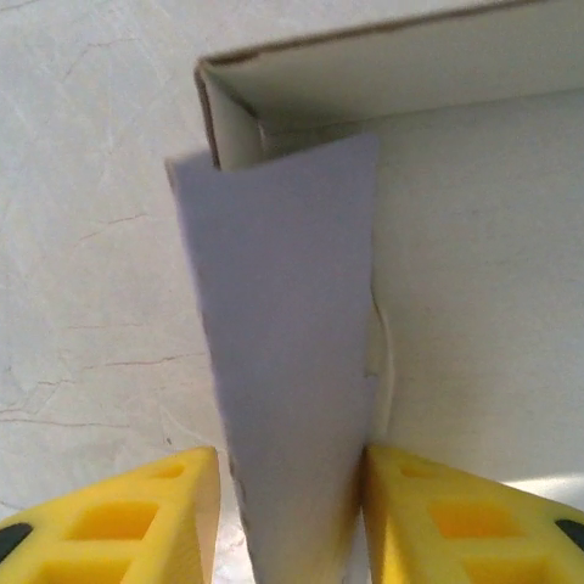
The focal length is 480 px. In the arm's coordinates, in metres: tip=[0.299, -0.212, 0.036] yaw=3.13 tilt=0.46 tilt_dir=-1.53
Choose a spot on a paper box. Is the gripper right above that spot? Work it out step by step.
Paper box: pixel (537, 280)
Going straight down, the gripper lands at: (290, 474)
Error right in the image ≈ 0.056 m
Error up in the image ≈ 0.038 m
Image right, in the arm's axes = (cos(yaw), sin(yaw)) = (cos(3.13), sin(3.13)) = (-1.000, 0.012)
Image up, in the arm's axes = (-sin(yaw), cos(yaw)) = (-0.012, -1.000)
Move = error right · image right + error up · image up = 0.056 · (-1.000, 0.012) + 0.038 · (-0.012, -1.000) = (-0.056, -0.037) m
New position = tip + move = (0.299, -0.212) + (-0.056, -0.037) = (0.243, -0.249) m
Distance to move = √((-0.056)² + (-0.037)²) = 0.067 m
Lined up (within 0.02 m)? 0.067 ≥ 0.02, so no
